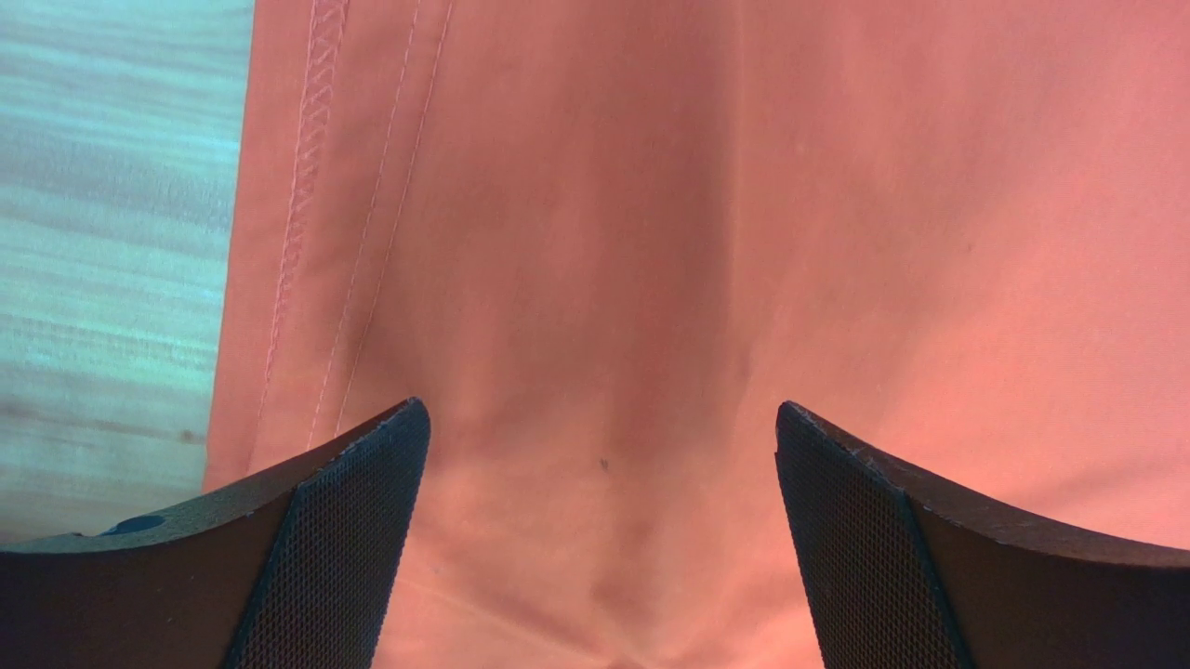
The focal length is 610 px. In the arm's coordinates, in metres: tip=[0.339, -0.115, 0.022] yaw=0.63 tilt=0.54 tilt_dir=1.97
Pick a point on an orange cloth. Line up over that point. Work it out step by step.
Orange cloth: at (626, 219)
Spot straight below the gripper: (593, 392)
Gap right in the picture ≈ 0.008 m
Gap up in the picture ≈ 0.046 m
Picture right, in the arm's axes = (cos(yaw), sin(yaw)) = (cos(0.63), sin(0.63)) = (0.808, 0.589)
Picture up, in the arm's axes = (-sin(yaw), cos(yaw)) = (-0.589, 0.808)
Move = gap right * picture right + gap up * picture up = 0.008 * (0.808, 0.589) + 0.046 * (-0.589, 0.808) = (-0.021, 0.042) m
Target = tip + move = (0.339, -0.115) + (-0.021, 0.042) = (0.318, -0.073) m
Distance to move = sqrt((-0.021)^2 + 0.042^2) = 0.047 m
Lined up before the move (within 0.02 m)? 0.047 >= 0.02, so no
